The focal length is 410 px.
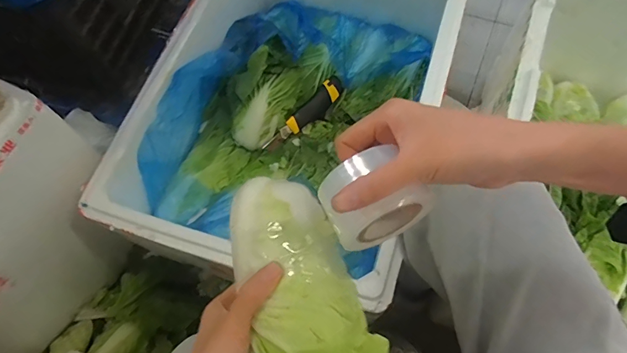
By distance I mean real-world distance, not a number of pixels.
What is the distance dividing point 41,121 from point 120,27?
34.6cm

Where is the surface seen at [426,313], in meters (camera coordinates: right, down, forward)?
(0.199, 0.240, 0.720)

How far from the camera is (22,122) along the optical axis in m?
0.508

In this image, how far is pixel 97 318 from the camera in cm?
71.6

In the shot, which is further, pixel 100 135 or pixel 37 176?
pixel 100 135

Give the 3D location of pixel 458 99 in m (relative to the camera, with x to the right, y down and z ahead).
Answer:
(0.335, -0.178, 0.947)

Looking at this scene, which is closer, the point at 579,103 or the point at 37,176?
the point at 37,176

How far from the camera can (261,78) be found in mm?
748

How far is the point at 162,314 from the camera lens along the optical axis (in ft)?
2.273

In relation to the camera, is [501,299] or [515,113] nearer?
[501,299]

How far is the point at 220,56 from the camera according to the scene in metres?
0.712

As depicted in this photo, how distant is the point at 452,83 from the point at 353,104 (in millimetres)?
328

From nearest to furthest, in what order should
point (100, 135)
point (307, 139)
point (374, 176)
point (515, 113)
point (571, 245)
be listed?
point (374, 176)
point (571, 245)
point (515, 113)
point (307, 139)
point (100, 135)

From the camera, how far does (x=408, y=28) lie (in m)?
0.796

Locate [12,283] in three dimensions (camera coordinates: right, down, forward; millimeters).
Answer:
(-416, 148, 566)

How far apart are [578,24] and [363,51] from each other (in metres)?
0.395

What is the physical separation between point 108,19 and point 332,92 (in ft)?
1.433

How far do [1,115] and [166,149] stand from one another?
0.758ft

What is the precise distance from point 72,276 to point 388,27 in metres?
0.727

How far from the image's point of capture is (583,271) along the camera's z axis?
38.0cm

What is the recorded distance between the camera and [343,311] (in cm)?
27.7

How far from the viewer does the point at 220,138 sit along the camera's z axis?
749 mm

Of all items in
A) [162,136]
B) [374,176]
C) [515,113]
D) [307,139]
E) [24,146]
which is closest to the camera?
[374,176]
